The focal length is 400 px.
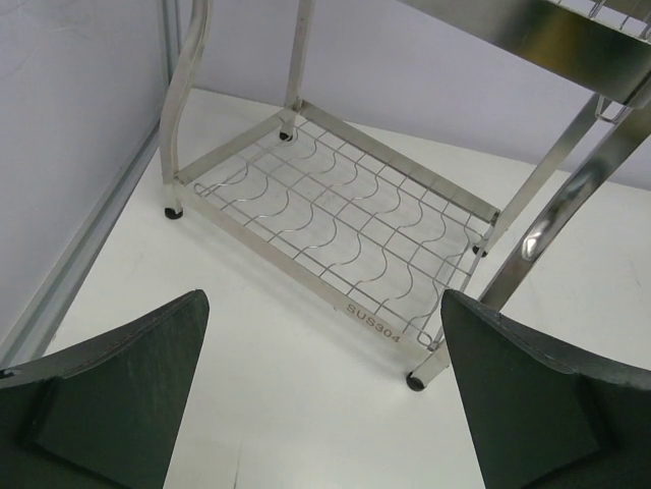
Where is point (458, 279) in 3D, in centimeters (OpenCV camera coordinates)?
(18.7, 4.1, 57.2)

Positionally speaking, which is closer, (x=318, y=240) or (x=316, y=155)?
(x=318, y=240)

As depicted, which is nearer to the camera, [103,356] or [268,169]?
[103,356]

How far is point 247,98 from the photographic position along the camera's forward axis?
77.9 centimetres

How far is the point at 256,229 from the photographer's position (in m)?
0.545

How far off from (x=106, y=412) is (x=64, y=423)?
0.042 feet

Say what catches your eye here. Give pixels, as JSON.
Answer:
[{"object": "shiny silver wire dish rack", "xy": [346, 219]}]

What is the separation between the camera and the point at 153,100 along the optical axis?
68.8 centimetres

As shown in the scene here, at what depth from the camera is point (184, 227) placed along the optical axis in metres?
0.529

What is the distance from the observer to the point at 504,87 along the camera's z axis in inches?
28.59

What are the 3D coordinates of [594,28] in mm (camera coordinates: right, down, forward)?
(138, -115, 204)

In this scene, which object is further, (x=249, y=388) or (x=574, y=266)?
(x=574, y=266)

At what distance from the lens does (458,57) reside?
69.2cm

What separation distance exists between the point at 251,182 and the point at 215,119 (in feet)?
0.567

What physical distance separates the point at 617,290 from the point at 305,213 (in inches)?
19.97

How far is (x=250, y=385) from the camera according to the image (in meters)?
0.421

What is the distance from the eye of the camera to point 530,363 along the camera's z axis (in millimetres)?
85

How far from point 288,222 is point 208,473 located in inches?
12.67
